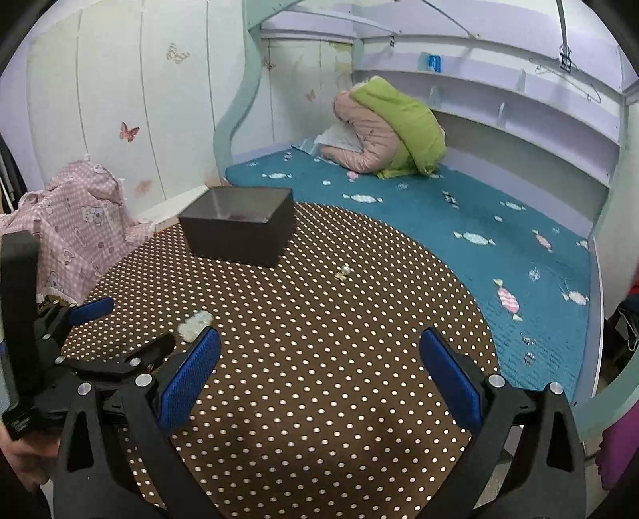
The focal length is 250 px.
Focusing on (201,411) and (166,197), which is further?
(166,197)

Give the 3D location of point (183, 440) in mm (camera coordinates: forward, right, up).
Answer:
(143, -116, -154)

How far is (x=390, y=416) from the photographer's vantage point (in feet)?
0.541

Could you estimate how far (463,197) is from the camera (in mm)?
1070

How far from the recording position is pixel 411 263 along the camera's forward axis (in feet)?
1.004

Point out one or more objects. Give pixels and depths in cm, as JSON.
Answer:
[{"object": "teal bed", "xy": [439, 224], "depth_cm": 88.0}, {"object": "small pearly trinket", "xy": [344, 272], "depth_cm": 29.1}]

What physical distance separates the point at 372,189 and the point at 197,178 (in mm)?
1057

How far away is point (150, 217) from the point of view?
1.115 m

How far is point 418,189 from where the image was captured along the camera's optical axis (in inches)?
44.11

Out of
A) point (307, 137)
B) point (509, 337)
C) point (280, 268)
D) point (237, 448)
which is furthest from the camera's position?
point (307, 137)

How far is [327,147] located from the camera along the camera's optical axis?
1.367m

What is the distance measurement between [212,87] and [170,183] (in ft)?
2.092

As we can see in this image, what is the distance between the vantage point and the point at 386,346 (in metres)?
0.218

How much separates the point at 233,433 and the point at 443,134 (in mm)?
1544

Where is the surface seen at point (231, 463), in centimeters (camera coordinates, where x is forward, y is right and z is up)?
(13.4, -6.9, -15.9)

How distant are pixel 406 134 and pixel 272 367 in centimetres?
123.4

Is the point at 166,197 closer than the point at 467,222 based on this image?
No

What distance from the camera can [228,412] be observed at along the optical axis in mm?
170
